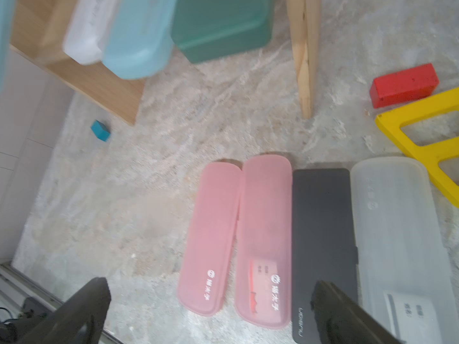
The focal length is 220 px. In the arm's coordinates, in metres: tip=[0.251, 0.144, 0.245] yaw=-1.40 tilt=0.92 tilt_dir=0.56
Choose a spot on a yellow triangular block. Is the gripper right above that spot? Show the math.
Yellow triangular block: at (450, 148)
Going straight down, the gripper lands at: (285, 266)
Offset right in the picture ≈ 0.193 m
Offset up in the picture ≈ 0.121 m
Picture right, in the arm's axes = (cos(yaw), sin(yaw)) = (cos(-1.40), sin(-1.40)) = (0.170, -0.985)
Picture up, in the arm's axes = (-sin(yaw), cos(yaw)) = (0.985, 0.170)
Move = offset right × picture right + offset up × picture up = 0.193 × (0.170, -0.985) + 0.121 × (0.985, 0.170) = (0.152, -0.170) m
New position = tip + move = (0.251, 0.144) + (0.152, -0.170) = (0.403, -0.026) m
Length of the move = √(0.152² + (-0.170)²) = 0.228 m
Lined up (within 0.02 m)? 0.228 ≥ 0.02, so no
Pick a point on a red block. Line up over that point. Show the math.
Red block: at (404, 84)
Going straight down, the gripper lands at: (285, 266)
Offset right in the picture ≈ 0.167 m
Offset up in the picture ≈ 0.199 m
Picture right, in the arm's axes = (cos(yaw), sin(yaw)) = (cos(-1.40), sin(-1.40)) = (0.170, -0.985)
Picture up, in the arm's axes = (-sin(yaw), cos(yaw)) = (0.985, 0.170)
Move = offset right × picture right + offset up × picture up = 0.167 × (0.170, -0.985) + 0.199 × (0.985, 0.170) = (0.224, -0.131) m
New position = tip + move = (0.251, 0.144) + (0.224, -0.131) = (0.475, 0.013) m
Length of the move = √(0.224² + (-0.131)²) = 0.259 m
Lined up to begin with (within 0.02 m)? 0.259 ≥ 0.02, so no
